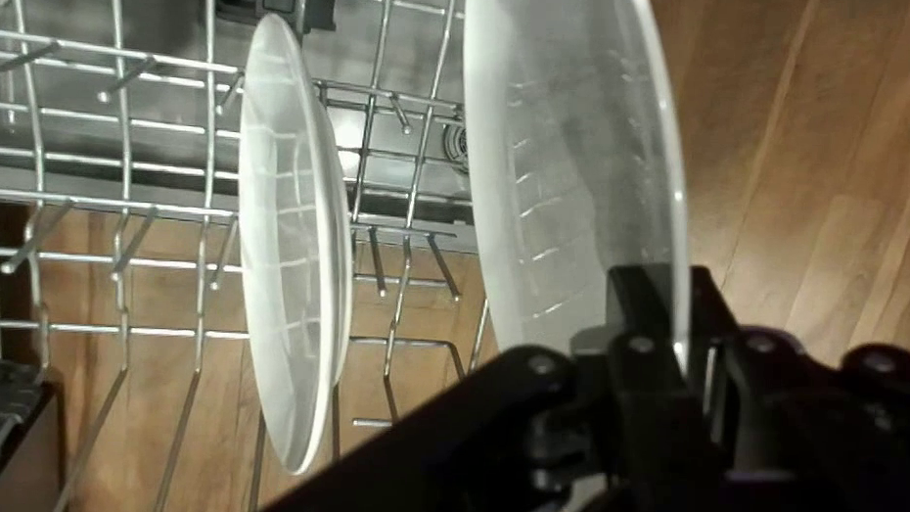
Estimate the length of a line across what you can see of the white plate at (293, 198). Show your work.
Real span ~ 17.2 cm
Opposite edges: (281, 20), (309, 463)
Span in pixels = sqrt((309 - 281)**2 + (463 - 20)**2) = 444 px
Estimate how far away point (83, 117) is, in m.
0.725
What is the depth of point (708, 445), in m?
0.094
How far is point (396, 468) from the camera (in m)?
0.095
